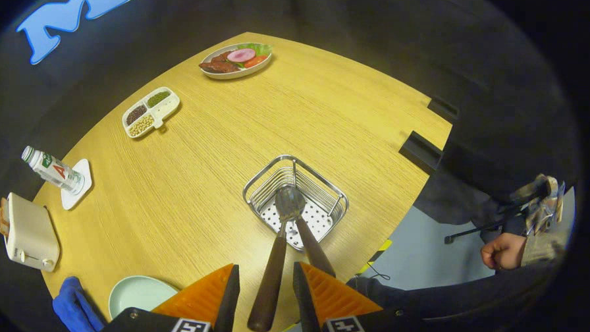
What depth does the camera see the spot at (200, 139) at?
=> Close to 37.7 centimetres.
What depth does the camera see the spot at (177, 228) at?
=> Close to 27.5 centimetres.
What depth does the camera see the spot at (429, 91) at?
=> Close to 40.7 centimetres.
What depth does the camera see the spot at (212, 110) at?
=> Close to 42.5 centimetres.
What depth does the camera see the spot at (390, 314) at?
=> Close to 6.4 centimetres.
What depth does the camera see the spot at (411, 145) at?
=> Close to 30.9 centimetres.
